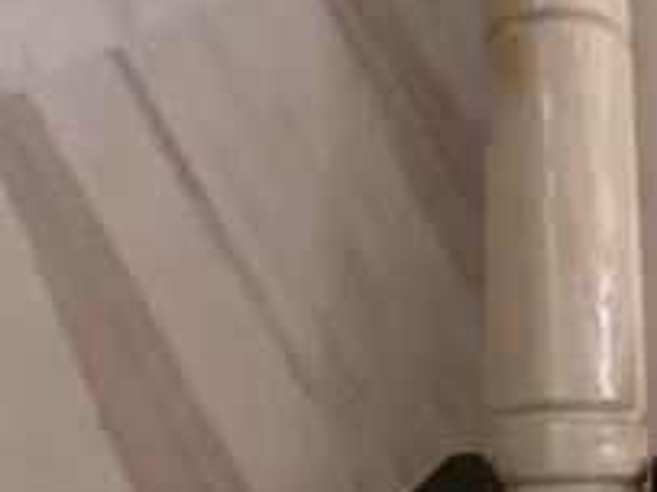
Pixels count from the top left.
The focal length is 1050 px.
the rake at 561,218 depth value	4.1 in
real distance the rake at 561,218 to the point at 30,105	2.5 in
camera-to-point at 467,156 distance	4.7 in
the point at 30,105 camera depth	5.0 in
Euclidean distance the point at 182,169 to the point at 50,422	1.2 in
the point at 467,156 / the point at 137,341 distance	1.7 in
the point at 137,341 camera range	4.7 in
